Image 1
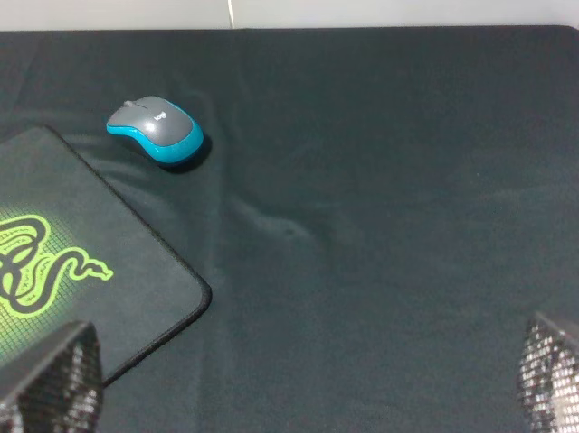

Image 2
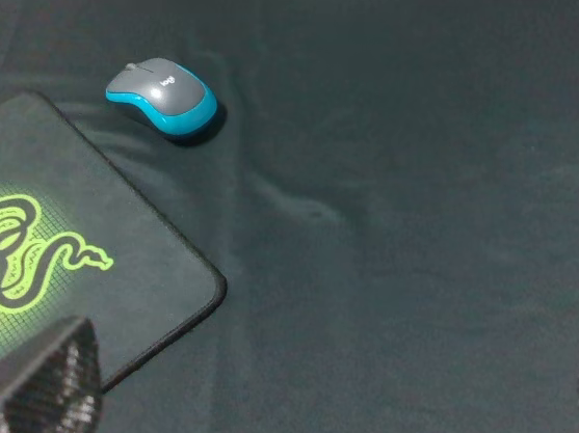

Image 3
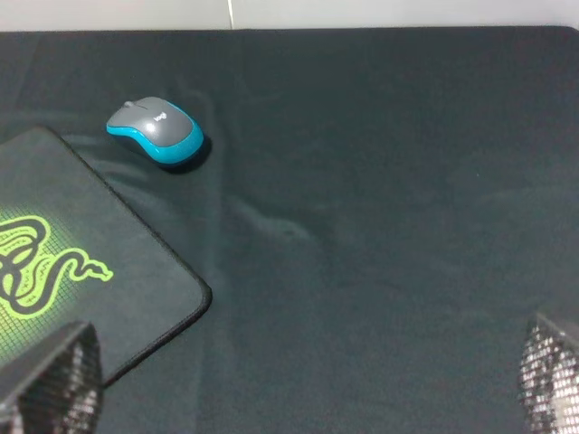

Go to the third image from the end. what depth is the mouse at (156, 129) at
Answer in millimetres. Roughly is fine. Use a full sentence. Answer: By my estimate, the mouse at (156, 129) is 464mm from the camera.
